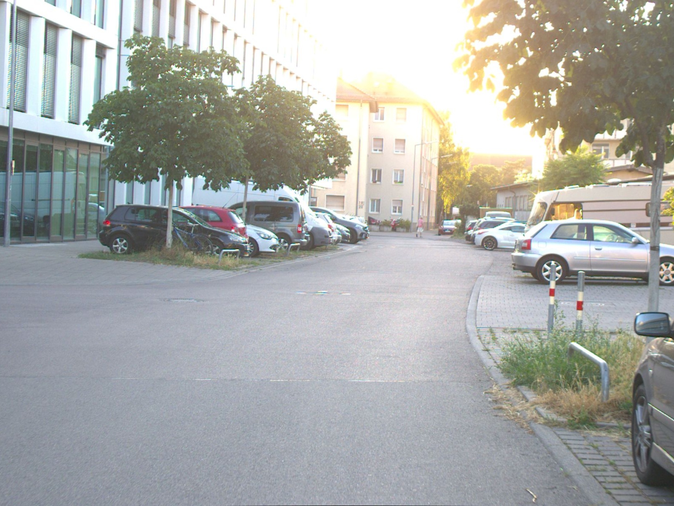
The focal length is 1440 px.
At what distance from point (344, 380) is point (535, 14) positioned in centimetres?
448

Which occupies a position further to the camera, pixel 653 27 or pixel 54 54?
pixel 54 54

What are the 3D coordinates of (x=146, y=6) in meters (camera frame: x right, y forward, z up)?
(-6.99, 53.07, 8.99)

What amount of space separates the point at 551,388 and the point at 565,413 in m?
1.34

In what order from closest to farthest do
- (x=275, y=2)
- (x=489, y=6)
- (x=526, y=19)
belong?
(x=526, y=19) < (x=489, y=6) < (x=275, y=2)

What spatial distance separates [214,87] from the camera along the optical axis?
37.0 metres

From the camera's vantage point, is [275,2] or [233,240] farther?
[275,2]

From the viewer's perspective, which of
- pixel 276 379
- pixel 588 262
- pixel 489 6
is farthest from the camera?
pixel 588 262

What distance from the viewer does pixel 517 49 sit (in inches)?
452

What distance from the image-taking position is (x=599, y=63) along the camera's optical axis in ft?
35.7

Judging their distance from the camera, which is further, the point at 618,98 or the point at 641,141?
the point at 641,141

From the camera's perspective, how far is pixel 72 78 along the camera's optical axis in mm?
45471

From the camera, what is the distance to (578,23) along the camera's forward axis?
10987 mm

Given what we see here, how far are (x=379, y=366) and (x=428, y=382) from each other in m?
1.58

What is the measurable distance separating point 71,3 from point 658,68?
3642 centimetres

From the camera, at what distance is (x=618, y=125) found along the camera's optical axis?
11.2 meters

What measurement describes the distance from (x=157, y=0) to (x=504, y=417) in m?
46.1

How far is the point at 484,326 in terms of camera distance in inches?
822

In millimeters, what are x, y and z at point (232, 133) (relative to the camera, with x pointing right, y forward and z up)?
(-2687, 37119, 3055)

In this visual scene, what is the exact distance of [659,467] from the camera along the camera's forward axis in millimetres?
8327

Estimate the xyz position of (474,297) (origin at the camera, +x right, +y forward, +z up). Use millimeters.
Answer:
(2649, 27720, -856)

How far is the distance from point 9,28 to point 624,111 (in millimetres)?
30908

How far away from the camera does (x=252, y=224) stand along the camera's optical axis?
141ft
